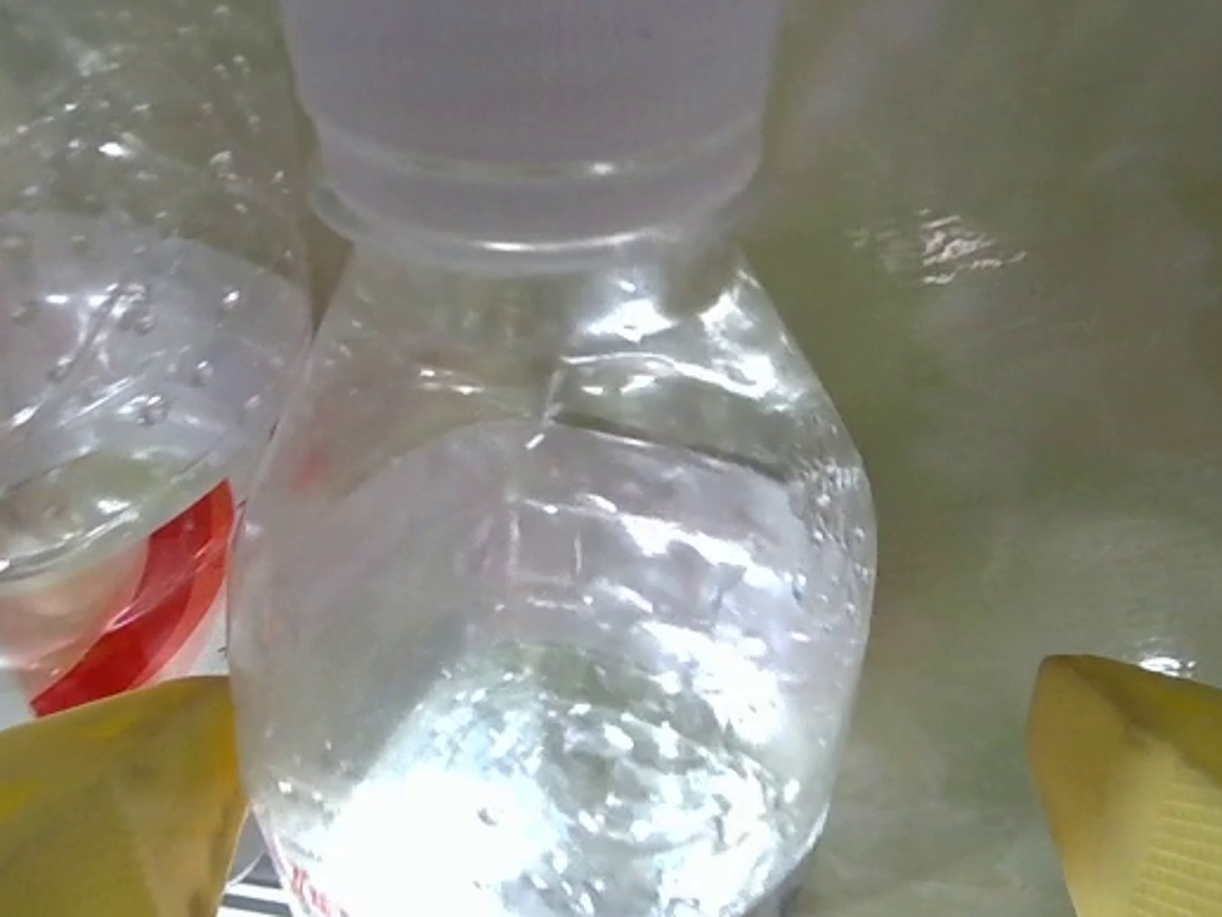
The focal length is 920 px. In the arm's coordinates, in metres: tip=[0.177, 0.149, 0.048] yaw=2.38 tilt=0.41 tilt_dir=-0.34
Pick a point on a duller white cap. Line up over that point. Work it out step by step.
Duller white cap: pixel (533, 29)
Going straight down, the gripper lands at: (638, 712)
Offset right in the picture ≈ -0.016 m
Offset up in the picture ≈ 0.061 m
Picture right, in the arm's axes = (cos(yaw), sin(yaw)) = (cos(2.38), sin(2.38)) = (-0.724, 0.690)
Picture up, in the arm's axes = (-sin(yaw), cos(yaw)) = (-0.690, -0.724)
Move = offset right · picture right + offset up · picture up = -0.016 · (-0.724, 0.690) + 0.061 · (-0.690, -0.724) = (-0.031, -0.055) m
Goal = tip + move = (0.177, 0.149) + (-0.031, -0.055) = (0.146, 0.094) m
Length of the move = √((-0.031)² + (-0.055)²) = 0.063 m
Lined up to begin with (within 0.02 m)? 0.063 ≥ 0.02, so no
